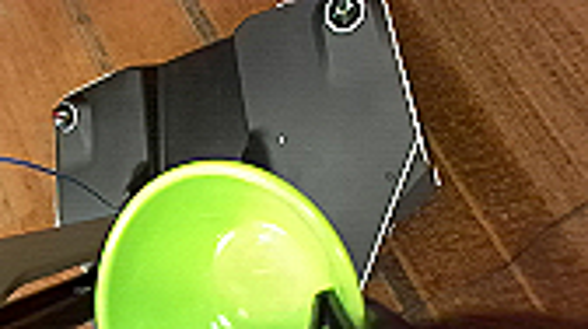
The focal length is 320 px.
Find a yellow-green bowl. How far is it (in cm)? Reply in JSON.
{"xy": [222, 250], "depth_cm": 16.4}
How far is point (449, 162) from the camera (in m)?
0.65
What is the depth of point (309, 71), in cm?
45.2
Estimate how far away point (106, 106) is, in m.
0.58
